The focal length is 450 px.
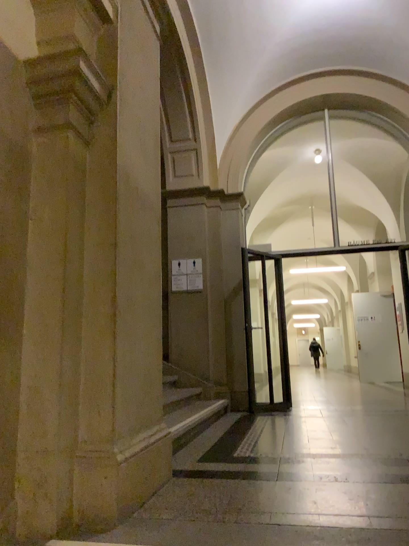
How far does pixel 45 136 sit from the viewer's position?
2045 millimetres

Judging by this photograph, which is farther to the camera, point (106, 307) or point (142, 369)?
point (142, 369)

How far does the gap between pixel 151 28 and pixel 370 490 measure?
117 inches

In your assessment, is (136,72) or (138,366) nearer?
(138,366)

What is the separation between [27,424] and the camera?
5.86 feet

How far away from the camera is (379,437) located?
3369 mm

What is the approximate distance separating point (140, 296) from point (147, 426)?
2.22 feet

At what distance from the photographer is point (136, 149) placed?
2648mm

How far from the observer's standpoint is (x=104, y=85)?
7.30 ft

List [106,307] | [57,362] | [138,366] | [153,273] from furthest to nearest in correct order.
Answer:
[153,273], [138,366], [106,307], [57,362]

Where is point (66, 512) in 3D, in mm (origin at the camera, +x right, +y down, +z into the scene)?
(-546, 970, 1798)

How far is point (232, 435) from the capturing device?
144 inches

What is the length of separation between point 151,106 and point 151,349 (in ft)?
4.86

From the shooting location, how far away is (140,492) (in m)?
2.14

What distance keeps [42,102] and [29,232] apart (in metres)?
0.63

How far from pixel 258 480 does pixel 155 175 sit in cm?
184

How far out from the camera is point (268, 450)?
3139 mm

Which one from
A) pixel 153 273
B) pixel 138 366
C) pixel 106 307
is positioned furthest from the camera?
pixel 153 273

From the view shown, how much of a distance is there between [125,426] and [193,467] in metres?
0.87

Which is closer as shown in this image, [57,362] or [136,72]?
[57,362]

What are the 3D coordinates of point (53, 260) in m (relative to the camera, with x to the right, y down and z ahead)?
(-0.65, -0.03, 1.96)

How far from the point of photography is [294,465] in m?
2.73

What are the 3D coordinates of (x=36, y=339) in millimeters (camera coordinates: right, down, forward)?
(-683, 293, 1850)
